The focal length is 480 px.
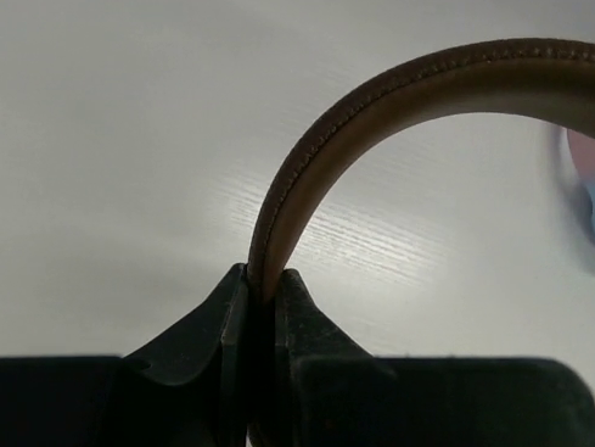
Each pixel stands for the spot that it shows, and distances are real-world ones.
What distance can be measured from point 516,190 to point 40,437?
411mm

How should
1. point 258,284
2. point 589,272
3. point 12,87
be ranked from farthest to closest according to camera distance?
point 589,272 → point 12,87 → point 258,284

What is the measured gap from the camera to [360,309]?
33.3 centimetres

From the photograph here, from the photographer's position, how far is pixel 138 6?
315mm

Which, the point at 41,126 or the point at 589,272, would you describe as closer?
the point at 41,126

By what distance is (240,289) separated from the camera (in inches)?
4.66

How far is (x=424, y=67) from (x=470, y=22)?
13.35 inches

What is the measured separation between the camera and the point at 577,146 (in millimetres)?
393

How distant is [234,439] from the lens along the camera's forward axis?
8.6cm

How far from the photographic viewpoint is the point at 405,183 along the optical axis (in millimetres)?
359

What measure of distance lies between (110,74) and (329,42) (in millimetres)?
159

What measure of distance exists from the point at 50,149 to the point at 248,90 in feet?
0.440

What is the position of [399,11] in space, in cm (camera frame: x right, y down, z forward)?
(8.1, -16.9, 38.1)

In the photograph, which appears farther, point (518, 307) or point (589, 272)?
point (589, 272)

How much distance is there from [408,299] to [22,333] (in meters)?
0.250

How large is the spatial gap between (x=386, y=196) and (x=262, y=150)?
0.320 feet

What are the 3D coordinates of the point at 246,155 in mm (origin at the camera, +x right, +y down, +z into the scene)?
(-35, -46, 323)

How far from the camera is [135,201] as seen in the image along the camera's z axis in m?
0.296

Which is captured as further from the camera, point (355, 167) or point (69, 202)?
point (355, 167)

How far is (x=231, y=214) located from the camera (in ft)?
1.031

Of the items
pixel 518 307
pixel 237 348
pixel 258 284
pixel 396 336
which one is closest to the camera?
pixel 237 348

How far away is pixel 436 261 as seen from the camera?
0.357m

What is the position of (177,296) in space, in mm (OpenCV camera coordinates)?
(-75, 46, 296)
